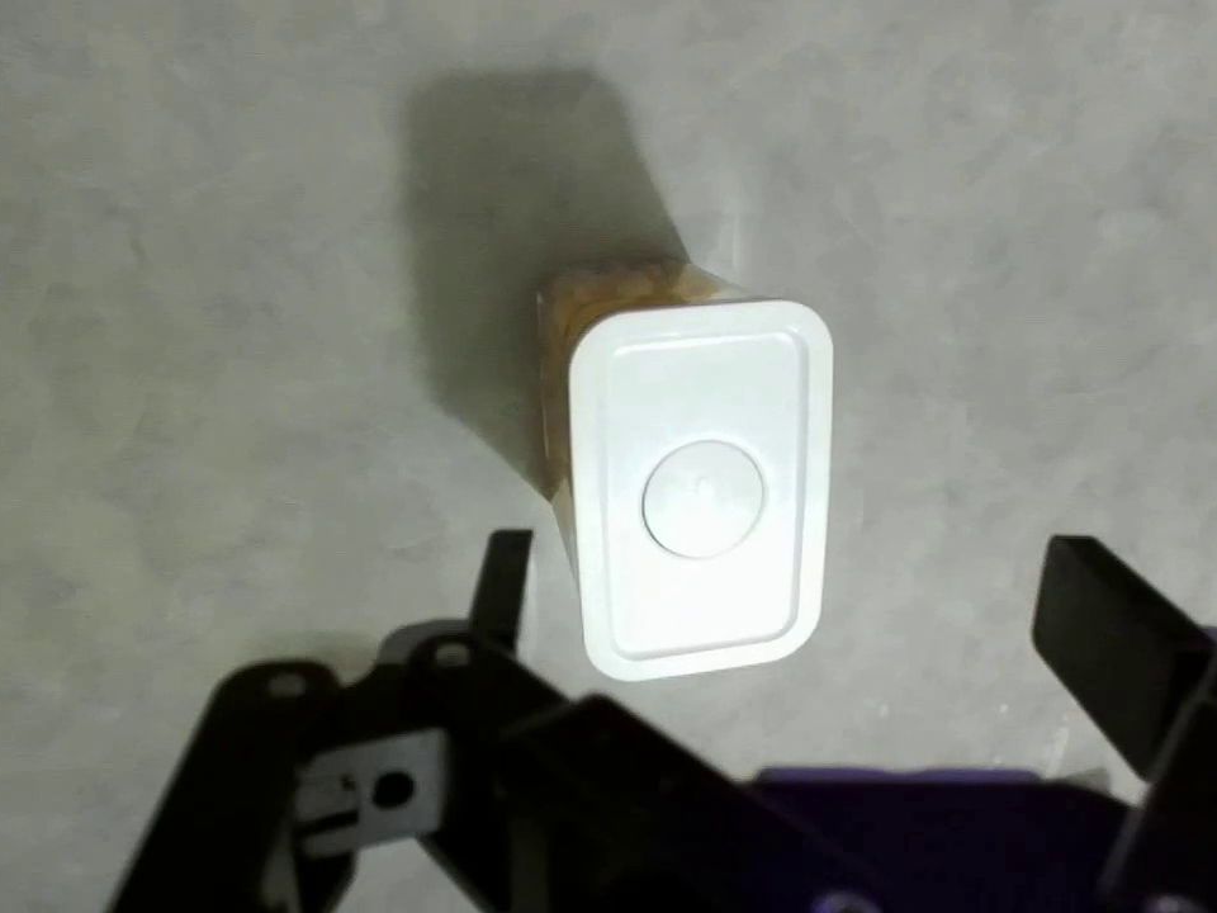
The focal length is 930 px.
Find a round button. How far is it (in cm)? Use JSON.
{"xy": [706, 492], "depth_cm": 37.3}
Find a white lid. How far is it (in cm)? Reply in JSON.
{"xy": [701, 378], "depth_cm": 35.6}
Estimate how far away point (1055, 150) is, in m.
0.52
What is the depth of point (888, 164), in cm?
50.6
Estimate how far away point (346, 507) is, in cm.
51.7
